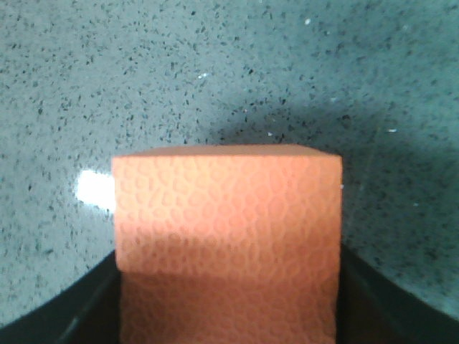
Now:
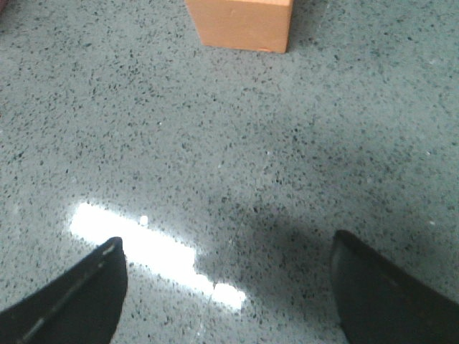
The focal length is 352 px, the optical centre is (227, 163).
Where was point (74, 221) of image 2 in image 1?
out of view
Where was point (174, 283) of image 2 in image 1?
out of view
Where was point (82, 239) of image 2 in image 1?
out of view
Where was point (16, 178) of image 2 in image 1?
out of view
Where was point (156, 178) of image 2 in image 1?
out of view
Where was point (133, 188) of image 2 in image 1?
out of view
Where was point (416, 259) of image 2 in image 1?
out of view
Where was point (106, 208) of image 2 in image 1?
out of view
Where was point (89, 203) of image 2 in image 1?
out of view
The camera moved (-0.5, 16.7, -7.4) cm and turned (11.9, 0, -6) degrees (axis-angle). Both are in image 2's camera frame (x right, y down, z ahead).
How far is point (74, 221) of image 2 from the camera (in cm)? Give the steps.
Same point in image 1: out of view, so can't triangulate
Depth: about 24.3 cm
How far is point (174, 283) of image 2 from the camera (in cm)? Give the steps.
Same point in image 1: out of view, so can't triangulate
Depth: about 23.0 cm
